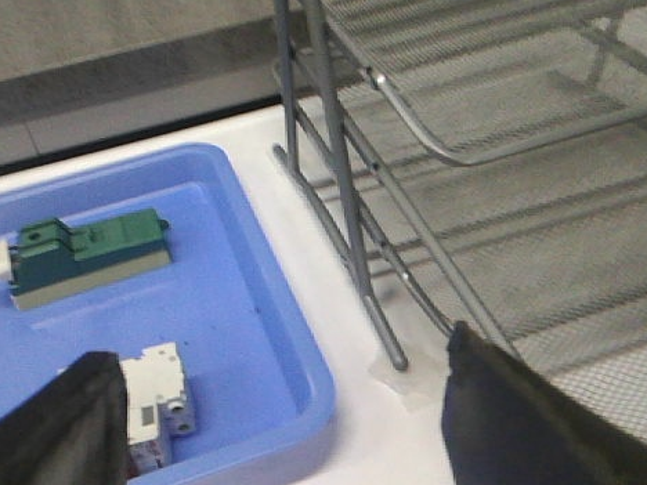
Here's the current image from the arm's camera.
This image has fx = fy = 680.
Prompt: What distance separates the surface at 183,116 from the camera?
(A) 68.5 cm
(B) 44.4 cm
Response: A

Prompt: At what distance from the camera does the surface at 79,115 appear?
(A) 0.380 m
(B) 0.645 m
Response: B

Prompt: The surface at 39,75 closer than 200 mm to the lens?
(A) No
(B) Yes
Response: A

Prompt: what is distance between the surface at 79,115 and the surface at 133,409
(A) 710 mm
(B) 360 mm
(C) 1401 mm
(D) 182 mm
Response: B

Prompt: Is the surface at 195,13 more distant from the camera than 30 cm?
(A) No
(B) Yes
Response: B

